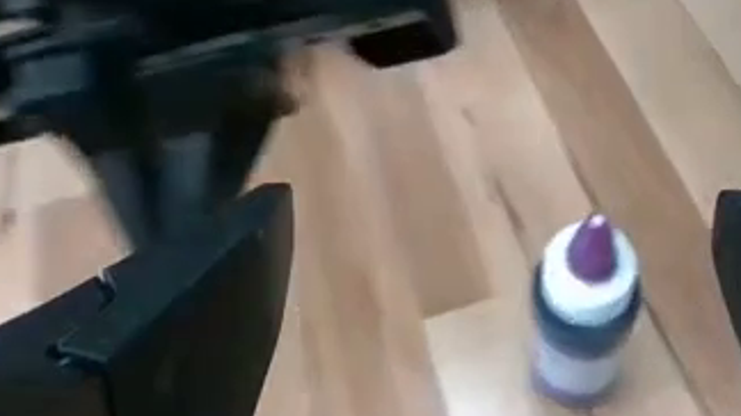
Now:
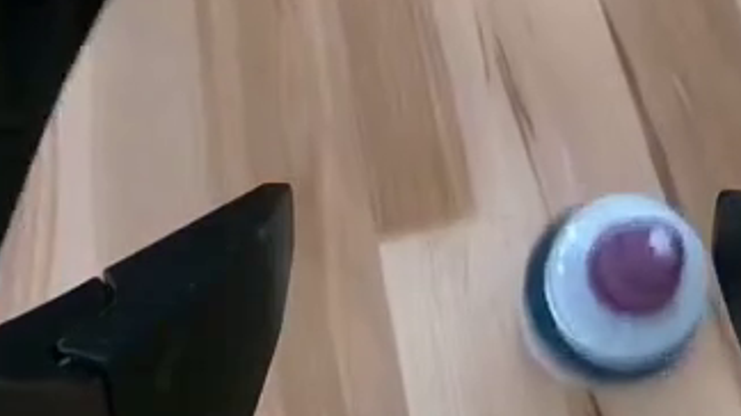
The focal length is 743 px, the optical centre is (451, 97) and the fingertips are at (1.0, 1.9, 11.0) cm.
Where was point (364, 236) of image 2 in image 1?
[412, 317]
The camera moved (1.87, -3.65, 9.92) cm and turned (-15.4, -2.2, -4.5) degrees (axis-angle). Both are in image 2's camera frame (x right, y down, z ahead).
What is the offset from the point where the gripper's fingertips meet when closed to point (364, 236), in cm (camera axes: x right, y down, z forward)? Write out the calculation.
In image 1: (412, 317)
Lens distortion: small
Corrected for the turn = (412, 317) rotated by (15.4, 2.2, 4.5) degrees = (433, 109)
Shift in y = 109 - 236 = -127 px
Pixels from centre = 109 - 97 = 12 px
Depth = (focal length * move down - pixels from centre * move ahead) / shift = (743 * (-3.65) - 12 * 9.92) / (-127) = (-2711.95 - 119.04) / (-127) = -2830.99 / (-127) = 22.3 cm
Right of the camera = (x - centre x) * depth / focal length = (364 - 451) * 22.3 / 743 = -2.6 cm
Down from the camera = (y - centre y) * depth / focal length = (236 - 97) * 22.3 / 743 = 4.2 cm
Offset = (right, down, depth) - fingertips = (-2.6, 4.2, 22.3) - (1.0, 1.9, 11.0) = (-3.6, 2.3, 11.3) cm
Would closing now pinch that exact spot? no
